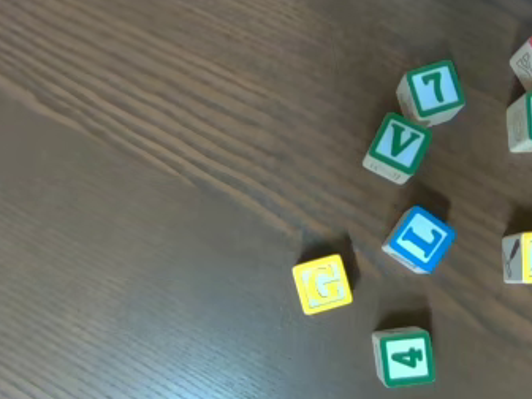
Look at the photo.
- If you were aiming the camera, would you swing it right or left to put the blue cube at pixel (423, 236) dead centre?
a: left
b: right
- b
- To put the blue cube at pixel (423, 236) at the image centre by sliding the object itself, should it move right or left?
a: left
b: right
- a
